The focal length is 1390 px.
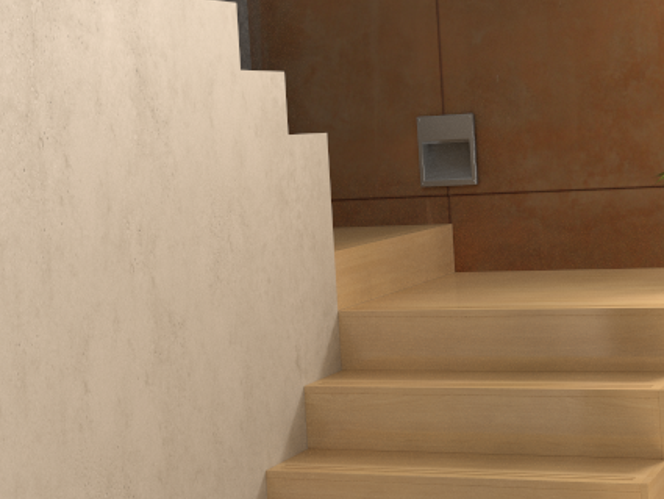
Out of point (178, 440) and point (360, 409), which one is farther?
point (360, 409)

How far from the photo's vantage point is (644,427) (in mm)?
3599

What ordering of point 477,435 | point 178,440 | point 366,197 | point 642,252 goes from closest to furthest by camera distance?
point 178,440 < point 477,435 < point 642,252 < point 366,197

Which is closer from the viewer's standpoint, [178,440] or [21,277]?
[21,277]

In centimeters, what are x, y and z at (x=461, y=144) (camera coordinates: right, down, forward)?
(48, -39, 513)

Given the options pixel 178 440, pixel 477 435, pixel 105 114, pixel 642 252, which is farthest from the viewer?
pixel 642 252

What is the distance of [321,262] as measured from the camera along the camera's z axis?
4141mm

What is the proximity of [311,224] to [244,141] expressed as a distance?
444mm

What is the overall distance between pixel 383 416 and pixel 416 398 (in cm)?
12

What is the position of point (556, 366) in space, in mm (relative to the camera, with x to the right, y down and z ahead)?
(643, 335, 3950)

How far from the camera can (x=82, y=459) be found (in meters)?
3.09

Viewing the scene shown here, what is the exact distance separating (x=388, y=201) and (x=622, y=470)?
6.35 ft

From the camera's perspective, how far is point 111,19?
321 centimetres

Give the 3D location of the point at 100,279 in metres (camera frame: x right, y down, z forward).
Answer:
(-0.51, 0.06, 3.16)

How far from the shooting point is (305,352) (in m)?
4.04

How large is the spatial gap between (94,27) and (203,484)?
3.83 ft

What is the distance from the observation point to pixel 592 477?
11.3 feet

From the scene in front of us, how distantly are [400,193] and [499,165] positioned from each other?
41cm

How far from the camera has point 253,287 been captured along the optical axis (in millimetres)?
3776

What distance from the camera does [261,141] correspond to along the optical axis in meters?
3.83

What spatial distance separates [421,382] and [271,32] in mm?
1932

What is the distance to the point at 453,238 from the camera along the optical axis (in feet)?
16.8

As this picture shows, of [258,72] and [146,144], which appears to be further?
[258,72]
